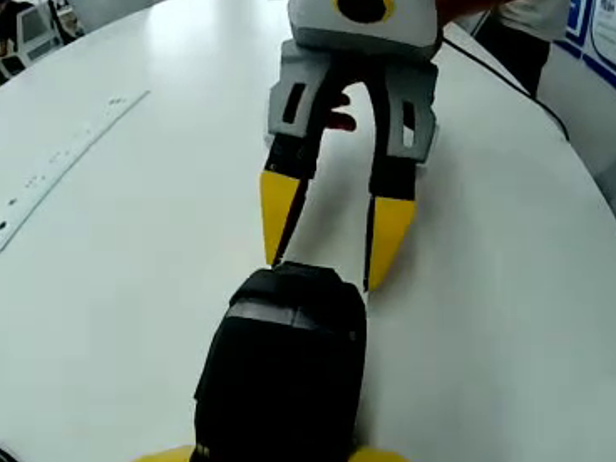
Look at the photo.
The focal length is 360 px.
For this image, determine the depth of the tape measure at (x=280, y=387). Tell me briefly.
The depth is 7.9 centimetres.
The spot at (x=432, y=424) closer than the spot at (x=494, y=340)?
yes
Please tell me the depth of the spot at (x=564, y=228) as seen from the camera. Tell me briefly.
The depth is 25.6 centimetres.
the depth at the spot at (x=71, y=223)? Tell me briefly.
It's about 24.3 centimetres away.
